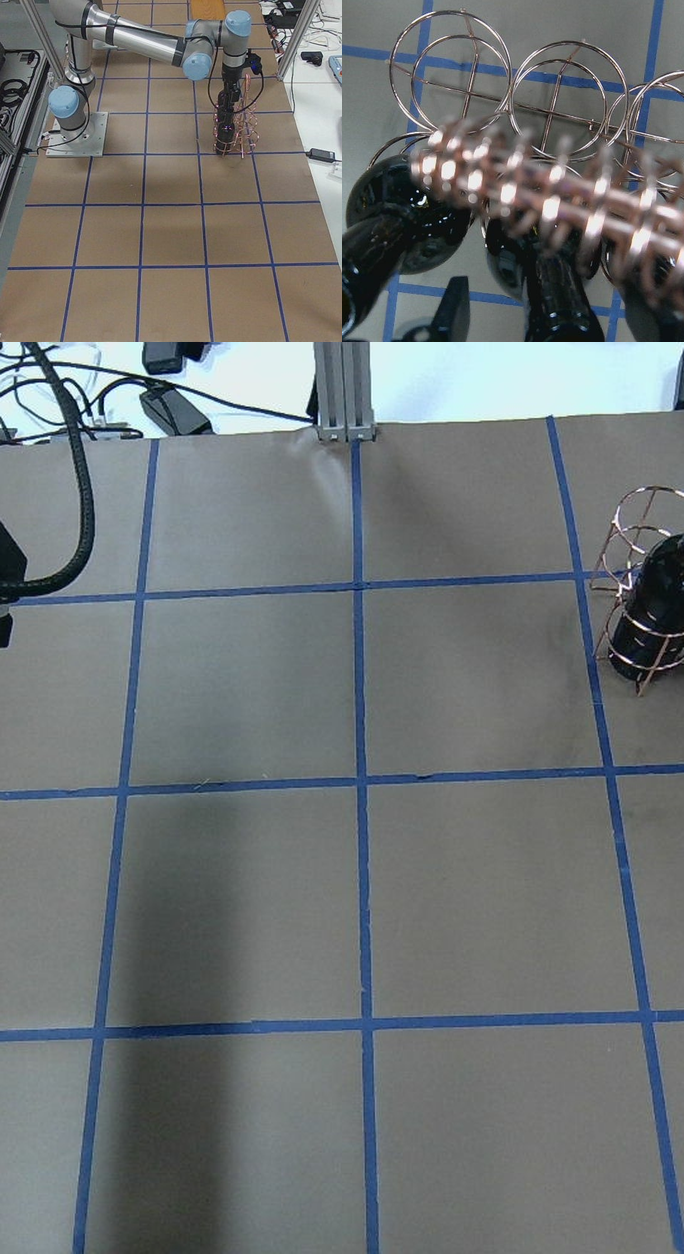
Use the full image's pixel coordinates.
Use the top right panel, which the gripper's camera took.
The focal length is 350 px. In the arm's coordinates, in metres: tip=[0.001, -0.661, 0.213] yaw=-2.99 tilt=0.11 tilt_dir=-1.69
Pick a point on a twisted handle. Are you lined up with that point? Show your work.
Twisted handle: at (578, 199)
Where the gripper would land: (546, 289)
Gap right in the image ~ 0.009 m
Gap up in the image ~ 0.045 m
Image right, in the arm's axes = (cos(yaw), sin(yaw)) = (cos(-2.99), sin(-2.99)) = (-0.989, -0.151)
Image up, in the arm's axes = (-sin(yaw), cos(yaw)) = (0.151, -0.989)
Move = gap right * image right + gap up * image up = 0.009 * (-0.989, -0.151) + 0.045 * (0.151, -0.989) = (-0.002, -0.046) m
Goal = tip + move = (0.001, -0.661) + (-0.002, -0.046) = (-0.001, -0.707) m
Length of the move = sqrt((-0.002)**2 + (-0.046)**2) = 0.046 m
Lined up (within 0.02 m)? 0.046 >= 0.02, so no
